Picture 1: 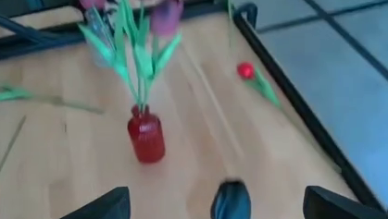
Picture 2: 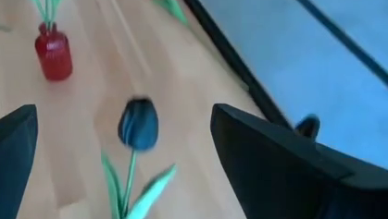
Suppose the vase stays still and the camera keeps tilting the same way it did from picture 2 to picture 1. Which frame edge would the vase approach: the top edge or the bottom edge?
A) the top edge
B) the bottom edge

B

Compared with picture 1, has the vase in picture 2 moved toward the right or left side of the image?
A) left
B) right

A

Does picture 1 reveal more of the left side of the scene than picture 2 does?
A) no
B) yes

B

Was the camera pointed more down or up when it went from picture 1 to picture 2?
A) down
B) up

A

